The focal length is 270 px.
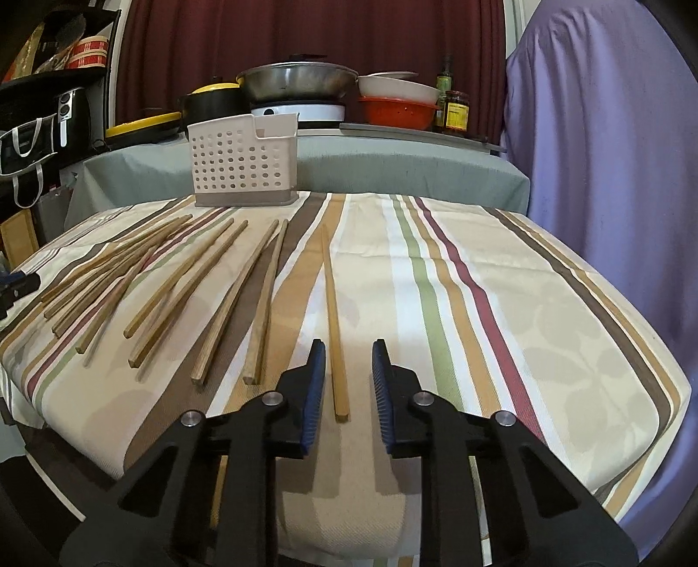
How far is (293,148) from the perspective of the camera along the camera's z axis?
36.8 cm

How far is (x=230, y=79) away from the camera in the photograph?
81.0 cm

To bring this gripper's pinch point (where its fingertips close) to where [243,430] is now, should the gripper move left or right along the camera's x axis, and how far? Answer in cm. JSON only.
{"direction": "left", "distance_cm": 3.0}

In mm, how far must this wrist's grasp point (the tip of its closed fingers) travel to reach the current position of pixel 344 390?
18

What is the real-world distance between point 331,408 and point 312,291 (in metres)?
0.097

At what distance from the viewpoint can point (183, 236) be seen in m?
0.282

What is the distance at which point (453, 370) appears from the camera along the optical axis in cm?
13.5

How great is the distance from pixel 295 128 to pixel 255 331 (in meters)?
0.348

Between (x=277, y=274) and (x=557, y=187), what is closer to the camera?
(x=277, y=274)

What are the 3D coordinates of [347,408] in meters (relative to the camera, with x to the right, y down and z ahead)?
(-0.001, 0.058, 0.113)

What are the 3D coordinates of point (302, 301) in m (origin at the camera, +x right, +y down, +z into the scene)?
(-0.032, 0.013, 0.184)

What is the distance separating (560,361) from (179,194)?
730mm

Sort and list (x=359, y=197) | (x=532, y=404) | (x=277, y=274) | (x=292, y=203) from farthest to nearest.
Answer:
(x=359, y=197), (x=292, y=203), (x=277, y=274), (x=532, y=404)

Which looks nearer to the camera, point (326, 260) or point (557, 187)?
point (326, 260)

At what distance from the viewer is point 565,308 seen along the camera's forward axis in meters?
0.183

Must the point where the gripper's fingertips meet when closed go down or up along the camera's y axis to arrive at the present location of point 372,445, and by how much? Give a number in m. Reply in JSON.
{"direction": "down", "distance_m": 0.033}

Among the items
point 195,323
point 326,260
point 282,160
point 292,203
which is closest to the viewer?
point 195,323

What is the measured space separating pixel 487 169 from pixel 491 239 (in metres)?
0.269

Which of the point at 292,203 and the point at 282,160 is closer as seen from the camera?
the point at 282,160

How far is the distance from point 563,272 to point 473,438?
0.932 feet

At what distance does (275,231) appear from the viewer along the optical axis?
0.298m

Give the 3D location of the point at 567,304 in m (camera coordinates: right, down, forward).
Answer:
(0.201, 0.021, 0.187)

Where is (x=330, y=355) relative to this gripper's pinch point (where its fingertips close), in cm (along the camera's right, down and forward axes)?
(-1.1, 0.4, 1.5)

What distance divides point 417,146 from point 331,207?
10.97 inches

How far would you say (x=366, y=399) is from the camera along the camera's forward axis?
12.0 cm

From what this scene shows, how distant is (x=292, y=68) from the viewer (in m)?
0.443

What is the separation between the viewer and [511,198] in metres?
0.499
